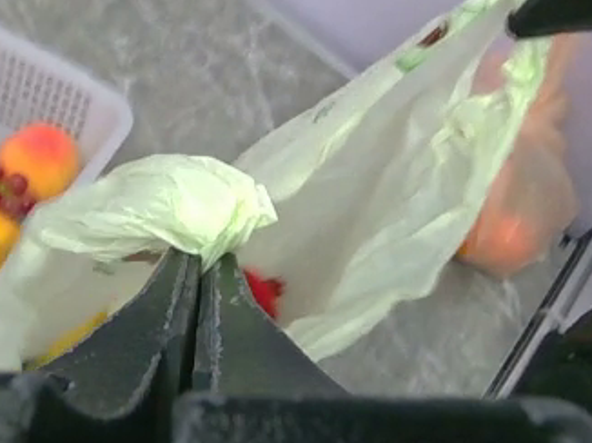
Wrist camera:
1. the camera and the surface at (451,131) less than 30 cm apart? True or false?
False.
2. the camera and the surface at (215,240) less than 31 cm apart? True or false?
True.
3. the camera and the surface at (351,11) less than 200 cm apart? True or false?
True.
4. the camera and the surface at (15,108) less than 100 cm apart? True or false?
True.
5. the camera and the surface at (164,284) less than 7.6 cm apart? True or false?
False.
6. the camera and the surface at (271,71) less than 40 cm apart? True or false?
False.
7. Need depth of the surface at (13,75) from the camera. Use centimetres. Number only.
65.6
